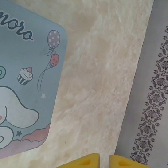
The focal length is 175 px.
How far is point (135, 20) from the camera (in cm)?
46.6
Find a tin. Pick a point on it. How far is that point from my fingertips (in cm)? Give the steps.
Where the fingertips would meet: pixel (104, 162), depth ≈ 9.4 cm
Tin: pixel (4, 80), depth ≈ 13.5 cm
Forward = object depth − fingertip depth = 13.5 − 9.4 = 4.1 cm
Right of the fingertips ≈ -7.8 cm
Down from the fingertips ≈ -4.9 cm
Total distance = √(forward² + right² + down²) = √(4.1² + (-7.8)² + (-4.9)²) = 10.1 cm
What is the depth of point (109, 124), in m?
0.513
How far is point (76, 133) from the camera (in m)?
0.379
